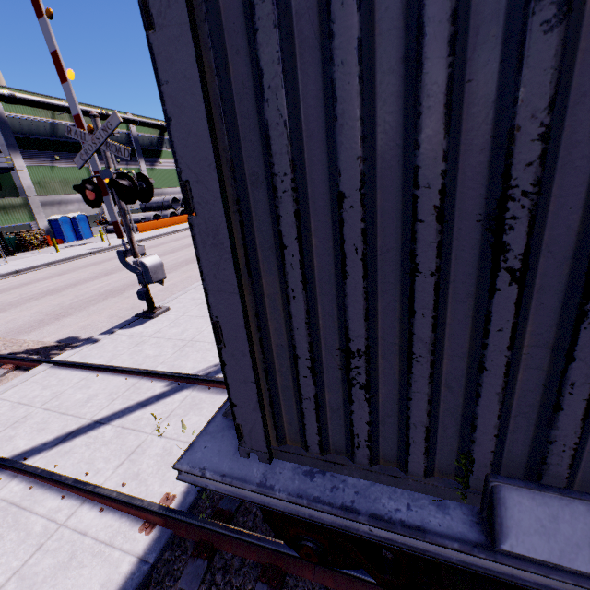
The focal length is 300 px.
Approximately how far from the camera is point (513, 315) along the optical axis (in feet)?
3.69

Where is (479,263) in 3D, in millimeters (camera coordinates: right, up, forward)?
(705, 121, 1125)

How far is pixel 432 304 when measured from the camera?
1212mm

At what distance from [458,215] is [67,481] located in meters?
4.74

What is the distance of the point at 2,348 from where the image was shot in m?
8.02

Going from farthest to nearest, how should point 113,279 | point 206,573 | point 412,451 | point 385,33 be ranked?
1. point 113,279
2. point 206,573
3. point 412,451
4. point 385,33

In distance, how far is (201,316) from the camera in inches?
321

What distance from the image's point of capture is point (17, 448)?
4.25 metres

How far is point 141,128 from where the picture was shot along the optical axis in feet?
142

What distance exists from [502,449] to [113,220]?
9.19m

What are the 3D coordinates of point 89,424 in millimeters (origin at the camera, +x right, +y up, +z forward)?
(-3167, -2000, 4555)

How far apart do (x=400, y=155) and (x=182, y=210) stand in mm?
46982

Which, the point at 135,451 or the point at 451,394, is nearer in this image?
the point at 451,394

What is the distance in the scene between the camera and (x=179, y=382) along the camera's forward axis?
17.6 ft

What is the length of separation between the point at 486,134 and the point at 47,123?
4527 cm

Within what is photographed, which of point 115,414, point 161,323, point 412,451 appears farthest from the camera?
point 161,323

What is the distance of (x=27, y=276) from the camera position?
17.8 m

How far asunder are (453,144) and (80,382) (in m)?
6.99

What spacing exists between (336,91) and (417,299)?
2.76ft

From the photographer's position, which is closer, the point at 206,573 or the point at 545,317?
the point at 545,317

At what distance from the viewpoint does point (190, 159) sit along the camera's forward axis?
4.23 ft

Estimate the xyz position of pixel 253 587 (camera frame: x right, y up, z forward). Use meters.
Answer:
(-0.35, -2.49, 2.51)

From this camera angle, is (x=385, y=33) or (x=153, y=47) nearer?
(x=385, y=33)
